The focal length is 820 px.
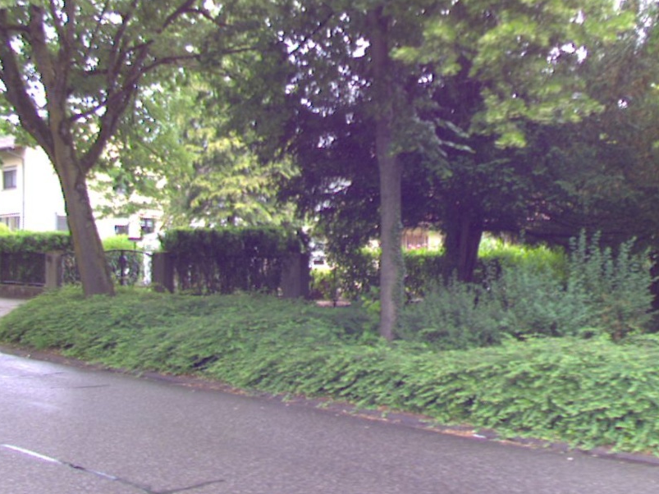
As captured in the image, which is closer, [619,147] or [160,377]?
[160,377]

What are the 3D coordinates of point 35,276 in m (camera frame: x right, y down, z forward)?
(-8.45, 0.83, 24.12)

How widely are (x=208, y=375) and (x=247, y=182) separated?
49.6ft

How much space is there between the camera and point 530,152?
42.4 ft

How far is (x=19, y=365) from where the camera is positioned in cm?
1198

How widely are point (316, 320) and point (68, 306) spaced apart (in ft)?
16.6

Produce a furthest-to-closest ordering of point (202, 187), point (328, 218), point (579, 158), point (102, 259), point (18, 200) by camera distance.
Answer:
point (18, 200) → point (202, 187) → point (328, 218) → point (102, 259) → point (579, 158)

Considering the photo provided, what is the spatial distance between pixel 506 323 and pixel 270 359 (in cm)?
273

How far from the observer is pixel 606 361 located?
7.39 metres

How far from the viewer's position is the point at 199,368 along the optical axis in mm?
10792

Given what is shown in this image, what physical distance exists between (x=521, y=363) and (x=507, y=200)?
593 centimetres

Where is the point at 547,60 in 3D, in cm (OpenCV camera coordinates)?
(207, -172, 762)

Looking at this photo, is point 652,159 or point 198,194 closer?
point 652,159

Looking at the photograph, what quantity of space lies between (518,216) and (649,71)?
331 centimetres

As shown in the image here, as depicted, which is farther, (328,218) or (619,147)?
(328,218)

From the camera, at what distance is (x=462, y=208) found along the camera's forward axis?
1498cm

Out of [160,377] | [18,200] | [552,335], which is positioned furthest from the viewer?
[18,200]

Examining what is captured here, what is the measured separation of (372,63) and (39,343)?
267 inches

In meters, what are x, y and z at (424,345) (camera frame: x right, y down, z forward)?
(1.04, 1.04, 8.87)

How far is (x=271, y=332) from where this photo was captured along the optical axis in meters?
10.5

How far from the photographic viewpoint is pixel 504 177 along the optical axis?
12572 mm

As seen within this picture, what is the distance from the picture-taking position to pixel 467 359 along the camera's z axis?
809 centimetres

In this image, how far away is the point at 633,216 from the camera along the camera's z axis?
15.5 metres
